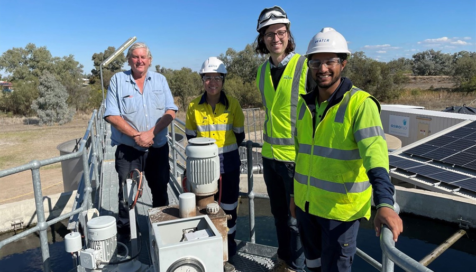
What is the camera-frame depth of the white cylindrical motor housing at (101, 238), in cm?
242.2
